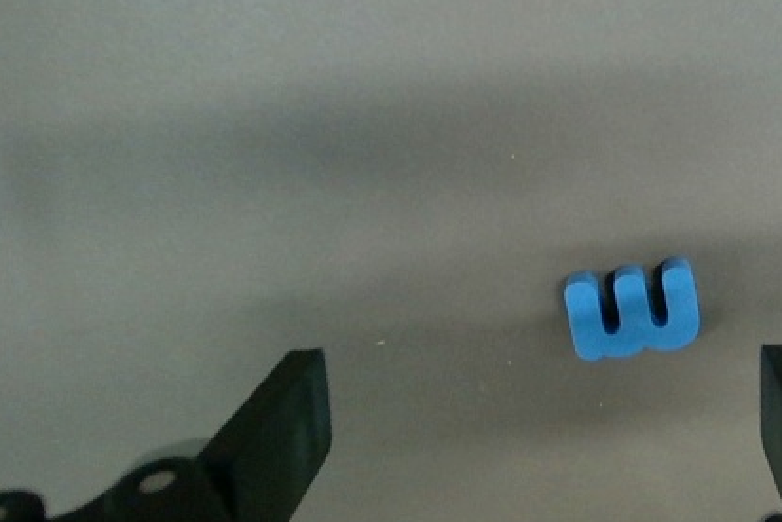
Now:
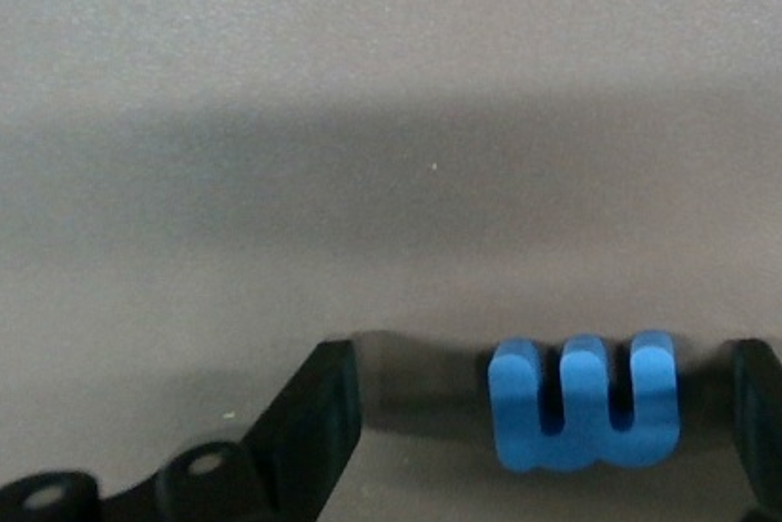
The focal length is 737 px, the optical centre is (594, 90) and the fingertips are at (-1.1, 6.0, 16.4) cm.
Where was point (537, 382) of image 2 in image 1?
[598, 298]
